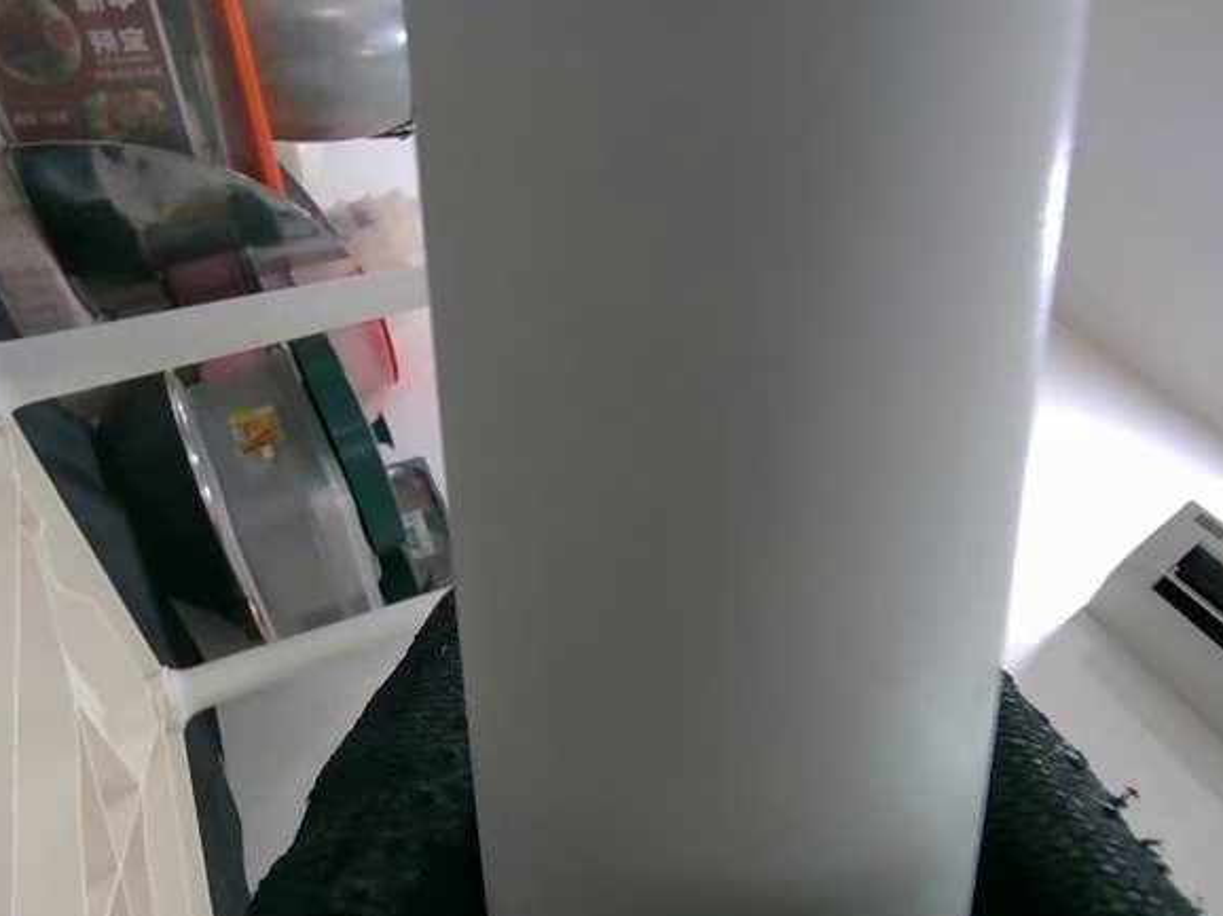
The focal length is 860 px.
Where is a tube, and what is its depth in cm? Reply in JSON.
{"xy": [739, 422], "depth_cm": 5.7}
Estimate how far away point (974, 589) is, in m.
0.062
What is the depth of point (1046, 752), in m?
0.066
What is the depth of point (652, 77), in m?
0.052
